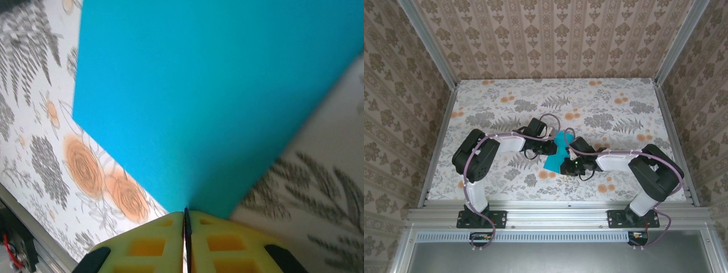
**Question:** Which is closest to the camera between the sheet at [199, 102] and point [0, 211]?
**Answer:** sheet at [199, 102]

**Question:** Tell me if point [322, 173] is nearer to the camera than 4.4 centimetres.
**Answer:** No

**Question:** Guess how far point [282, 145] is from the lens. Answer in centimeters. Round it. Just the number.
**Answer:** 6

**Question:** What distance is point [179, 9] from the camera at? Answer in centimeters. Round it. Just the number.
**Answer:** 7

**Question:** How far from the camera would you say point [328, 249] is? Answer in centimeters. Round it. Just the number.
**Answer:** 6

**Question:** Let me know the depth of point [42, 120]. Answer in centimeters. Round it. Just the number.
**Answer:** 16

